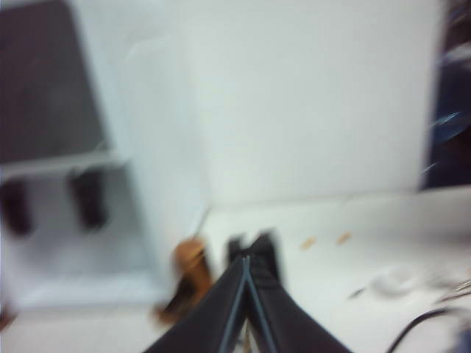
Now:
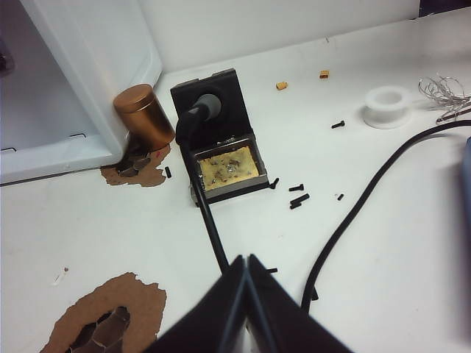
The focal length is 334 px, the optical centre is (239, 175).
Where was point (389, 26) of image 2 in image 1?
[398, 198]
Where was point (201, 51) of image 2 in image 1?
[241, 198]
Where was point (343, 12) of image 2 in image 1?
[360, 181]
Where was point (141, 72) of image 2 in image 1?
[194, 217]
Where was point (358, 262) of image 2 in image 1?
out of view
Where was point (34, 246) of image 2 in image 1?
out of view
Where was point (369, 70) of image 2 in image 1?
[382, 240]
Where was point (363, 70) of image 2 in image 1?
[377, 240]
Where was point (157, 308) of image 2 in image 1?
out of view
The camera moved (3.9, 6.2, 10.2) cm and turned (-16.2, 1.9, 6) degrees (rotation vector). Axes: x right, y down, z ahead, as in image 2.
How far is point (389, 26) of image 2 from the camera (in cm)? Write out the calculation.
Same point in image 1: (398, 198)
Lens distortion: small
Corrected for the turn = (398, 198) rotated by (16.2, -1.9, -6) degrees = (385, 86)
Disparity in y = 86 - 26 = 60 px
Pixels from centre = 86 - 175 = -89 px
Depth = (focal length * move down - pixels from centre * move ahead) / disparity = (334 * 6.2 - (-89) * 10.2) / 60 = (2070.8 - (-907.8)) / 60 = 2978.6 / 60 = 49.6 cm
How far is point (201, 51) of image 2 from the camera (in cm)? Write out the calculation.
Same point in image 1: (241, 198)
Lens distortion: small
Corrected for the turn = (241, 198) rotated by (16.2, -1.9, -6) degrees = (227, 103)
Disparity in y = 103 - 51 = 52 px
Pixels from centre = 103 - 175 = -72 px
Depth = (focal length * move down - pixels from centre * move ahead) / disparity = (334 * 6.2 - (-72) * 10.2) / 52 = (2070.8 - (-734.4)) / 52 = 2805.2 / 52 = 53.9 cm
